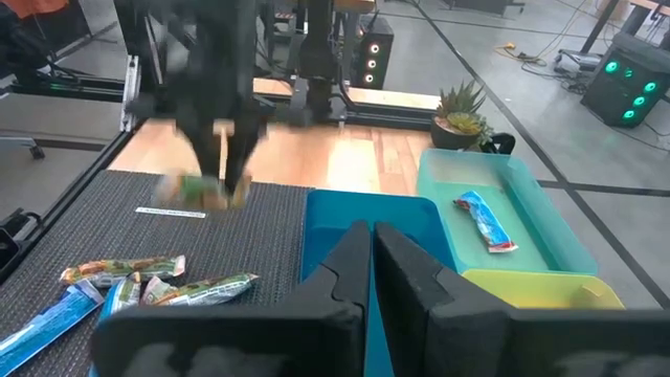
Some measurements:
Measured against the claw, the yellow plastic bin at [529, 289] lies right.
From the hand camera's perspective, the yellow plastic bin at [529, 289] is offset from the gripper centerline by 21.4 cm down.
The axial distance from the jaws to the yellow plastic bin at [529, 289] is 25.6 cm.
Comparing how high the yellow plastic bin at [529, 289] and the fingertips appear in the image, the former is lower.
